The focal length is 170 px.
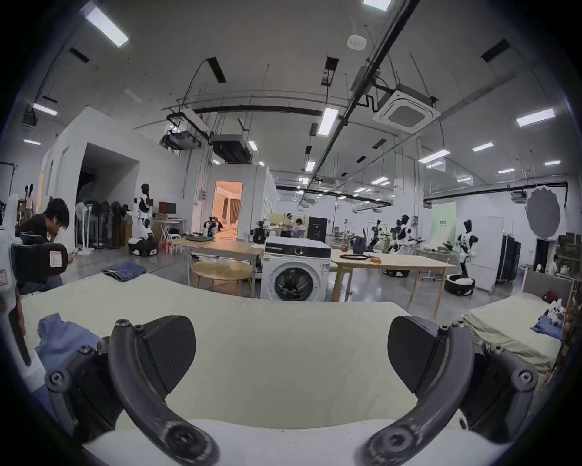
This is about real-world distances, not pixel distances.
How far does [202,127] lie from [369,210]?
27.127 feet

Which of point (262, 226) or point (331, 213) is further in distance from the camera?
point (331, 213)

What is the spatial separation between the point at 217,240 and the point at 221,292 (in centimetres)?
73.2

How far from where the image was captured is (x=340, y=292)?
2.797m

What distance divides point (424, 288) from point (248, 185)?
6.405 meters

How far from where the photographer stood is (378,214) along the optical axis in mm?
8361

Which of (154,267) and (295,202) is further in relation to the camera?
(295,202)

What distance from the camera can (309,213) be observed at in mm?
8846

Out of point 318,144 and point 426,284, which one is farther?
point 318,144

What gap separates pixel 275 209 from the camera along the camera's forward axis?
8788mm

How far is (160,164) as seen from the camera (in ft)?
13.846

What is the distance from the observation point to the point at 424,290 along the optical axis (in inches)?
107.37

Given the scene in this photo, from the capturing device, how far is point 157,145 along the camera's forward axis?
3850 millimetres

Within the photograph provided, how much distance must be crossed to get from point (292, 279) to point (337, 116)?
3.456m

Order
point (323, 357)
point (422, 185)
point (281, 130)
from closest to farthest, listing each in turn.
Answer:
point (323, 357) < point (422, 185) < point (281, 130)

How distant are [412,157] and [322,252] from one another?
23.096ft

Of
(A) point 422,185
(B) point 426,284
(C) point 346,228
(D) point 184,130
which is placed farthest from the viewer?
(C) point 346,228

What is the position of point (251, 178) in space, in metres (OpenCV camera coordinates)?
(-1.517, -2.093, 6.299)

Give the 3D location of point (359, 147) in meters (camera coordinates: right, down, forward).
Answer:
(3.531, -4.374, 7.690)

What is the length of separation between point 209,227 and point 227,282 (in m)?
1.555

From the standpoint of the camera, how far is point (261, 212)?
6.419 meters

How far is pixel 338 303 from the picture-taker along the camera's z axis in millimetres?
987

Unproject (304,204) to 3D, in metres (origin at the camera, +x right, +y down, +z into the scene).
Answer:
(0.714, -1.486, 8.801)
